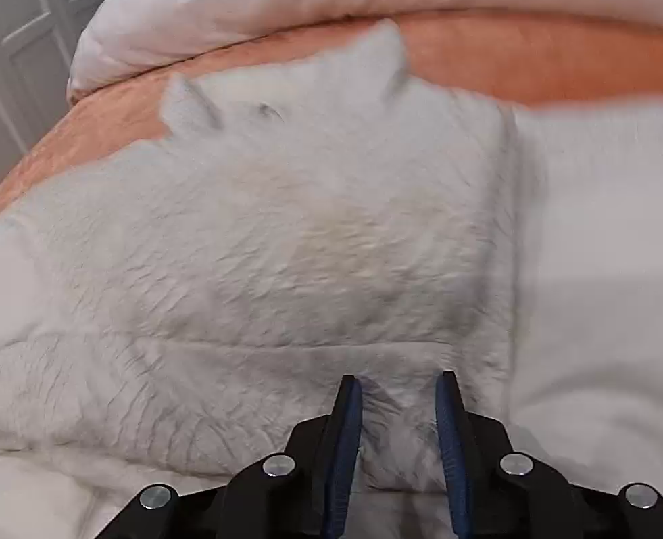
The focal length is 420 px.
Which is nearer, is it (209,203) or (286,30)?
(209,203)

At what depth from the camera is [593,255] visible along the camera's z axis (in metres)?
0.13

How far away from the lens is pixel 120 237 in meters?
0.21

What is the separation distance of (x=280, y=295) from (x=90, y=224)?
0.17 meters

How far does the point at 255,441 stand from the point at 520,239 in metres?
0.12

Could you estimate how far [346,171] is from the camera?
196 millimetres

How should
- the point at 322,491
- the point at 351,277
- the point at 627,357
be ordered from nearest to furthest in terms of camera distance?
the point at 322,491, the point at 627,357, the point at 351,277

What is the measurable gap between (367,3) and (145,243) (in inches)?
20.77

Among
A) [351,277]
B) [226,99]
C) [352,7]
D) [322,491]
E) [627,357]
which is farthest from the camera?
[352,7]

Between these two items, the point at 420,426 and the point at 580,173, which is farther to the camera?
the point at 580,173

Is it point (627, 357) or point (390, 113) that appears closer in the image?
point (627, 357)

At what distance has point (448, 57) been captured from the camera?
0.39m

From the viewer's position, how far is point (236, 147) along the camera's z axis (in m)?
0.25

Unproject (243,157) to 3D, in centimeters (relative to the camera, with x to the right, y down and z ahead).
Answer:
(-5.3, -6.6, 23.7)

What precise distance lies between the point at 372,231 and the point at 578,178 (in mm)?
95

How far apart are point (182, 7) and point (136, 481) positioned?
2.434 ft

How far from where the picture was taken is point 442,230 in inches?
5.86

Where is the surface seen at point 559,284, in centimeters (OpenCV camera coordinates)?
(7.8, 0.5, 12.8)

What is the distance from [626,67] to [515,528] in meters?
0.45

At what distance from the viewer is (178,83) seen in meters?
0.35

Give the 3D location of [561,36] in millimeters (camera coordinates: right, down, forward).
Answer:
(264, -286, 386)

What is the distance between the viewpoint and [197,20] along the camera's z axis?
61.2 cm

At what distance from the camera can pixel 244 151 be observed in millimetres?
241
